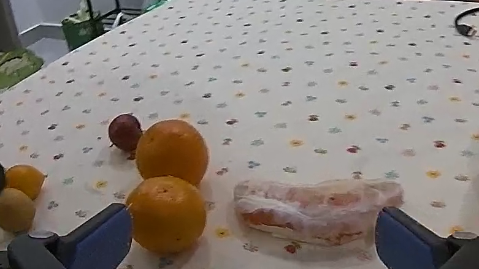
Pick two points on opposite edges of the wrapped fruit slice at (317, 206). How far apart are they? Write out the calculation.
Actual size ≈ 3.1 cm
Edges: (317, 183), (318, 245)
Size in pixels = √((318 − 317)² + (245 − 183)²) = 62 px
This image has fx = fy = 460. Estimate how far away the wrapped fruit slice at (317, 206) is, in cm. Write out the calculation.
Distance from the camera = focal length × actual size / size in pixels = 460 × 3.1 / 62 = 23.0 cm
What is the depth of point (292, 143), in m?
0.292
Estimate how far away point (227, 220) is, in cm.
23.5
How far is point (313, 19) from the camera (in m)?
0.484
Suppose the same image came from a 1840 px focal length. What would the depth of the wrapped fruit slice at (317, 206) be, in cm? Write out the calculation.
Distance from the camera = focal length × actual size / size in pixels = 1840 × 3.1 / 62 = 92.0 cm
